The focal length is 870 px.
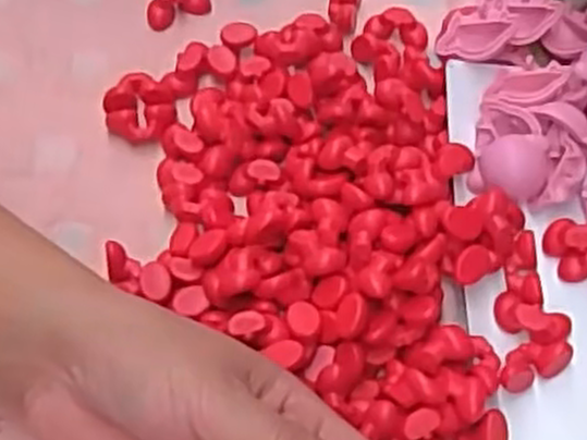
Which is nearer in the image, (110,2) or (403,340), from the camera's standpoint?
(403,340)

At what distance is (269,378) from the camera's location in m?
0.297

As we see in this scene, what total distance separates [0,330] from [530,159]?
224 mm

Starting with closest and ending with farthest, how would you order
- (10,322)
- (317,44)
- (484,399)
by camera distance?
(10,322), (484,399), (317,44)

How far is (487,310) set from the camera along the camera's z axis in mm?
359

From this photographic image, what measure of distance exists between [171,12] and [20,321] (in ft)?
0.633

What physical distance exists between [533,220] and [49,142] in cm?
22.2

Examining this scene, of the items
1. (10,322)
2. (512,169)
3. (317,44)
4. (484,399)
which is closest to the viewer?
(10,322)

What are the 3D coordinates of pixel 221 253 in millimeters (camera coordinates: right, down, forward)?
(-30, 14, 358)

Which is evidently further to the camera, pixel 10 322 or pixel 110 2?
pixel 110 2

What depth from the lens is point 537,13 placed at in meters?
0.398

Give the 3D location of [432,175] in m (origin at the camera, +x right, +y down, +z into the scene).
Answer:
(0.059, -0.019, 0.366)

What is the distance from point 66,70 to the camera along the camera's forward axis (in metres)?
0.421

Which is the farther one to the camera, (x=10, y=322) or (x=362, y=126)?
(x=362, y=126)

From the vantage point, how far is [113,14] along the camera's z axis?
43.8cm

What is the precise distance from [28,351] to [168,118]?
0.142 m

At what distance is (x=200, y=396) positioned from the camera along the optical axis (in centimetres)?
26.6

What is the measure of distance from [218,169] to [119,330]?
11.7 cm

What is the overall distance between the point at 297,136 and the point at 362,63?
0.062 m

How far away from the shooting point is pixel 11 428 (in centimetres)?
34.7

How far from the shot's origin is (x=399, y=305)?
0.348 meters

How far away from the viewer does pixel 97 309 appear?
29.4 centimetres

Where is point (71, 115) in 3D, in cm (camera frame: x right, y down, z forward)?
(-10.3, -4.9, 41.0)
